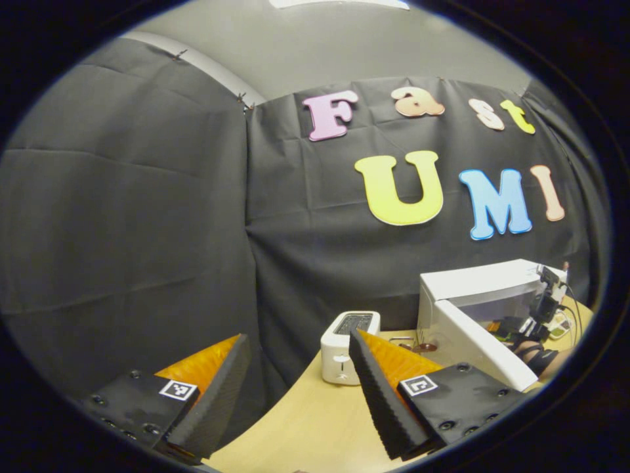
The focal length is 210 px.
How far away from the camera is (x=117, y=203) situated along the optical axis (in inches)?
14.26

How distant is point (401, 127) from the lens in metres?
0.76

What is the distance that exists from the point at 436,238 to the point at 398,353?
711 millimetres

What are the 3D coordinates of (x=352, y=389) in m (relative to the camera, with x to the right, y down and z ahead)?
(0.110, 0.446, 0.402)

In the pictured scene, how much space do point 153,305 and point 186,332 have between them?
14.6 cm

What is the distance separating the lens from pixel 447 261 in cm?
67.4

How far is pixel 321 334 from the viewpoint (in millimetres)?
792

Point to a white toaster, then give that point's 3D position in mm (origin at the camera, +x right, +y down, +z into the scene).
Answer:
(342, 343), at (69, 276, 419)

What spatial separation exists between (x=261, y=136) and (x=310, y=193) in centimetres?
47.9

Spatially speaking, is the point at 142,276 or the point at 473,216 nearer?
the point at 142,276

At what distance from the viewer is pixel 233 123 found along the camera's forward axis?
0.87 m

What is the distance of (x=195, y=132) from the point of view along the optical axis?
2.102ft

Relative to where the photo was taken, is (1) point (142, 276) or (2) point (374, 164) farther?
(2) point (374, 164)

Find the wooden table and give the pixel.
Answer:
(294, 427)

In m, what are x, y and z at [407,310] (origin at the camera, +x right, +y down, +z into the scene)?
(0.356, 0.312, 0.698)

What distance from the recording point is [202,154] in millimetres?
668

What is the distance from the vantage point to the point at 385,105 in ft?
2.60

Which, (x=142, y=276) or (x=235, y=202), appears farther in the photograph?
(x=235, y=202)

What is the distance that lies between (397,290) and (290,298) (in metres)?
0.42
